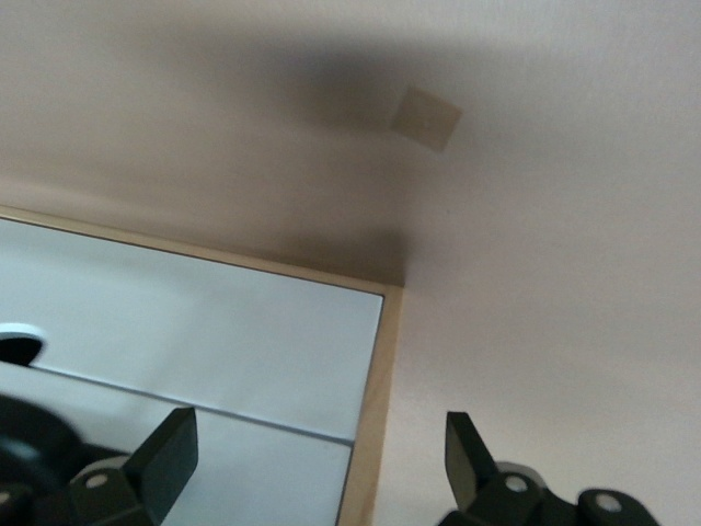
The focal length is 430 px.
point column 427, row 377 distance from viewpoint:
0.30 m
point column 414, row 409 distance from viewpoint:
0.31 m
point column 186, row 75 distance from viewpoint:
0.22 m
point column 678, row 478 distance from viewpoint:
0.31 m
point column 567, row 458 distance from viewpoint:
0.31 m
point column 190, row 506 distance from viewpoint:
0.15 m
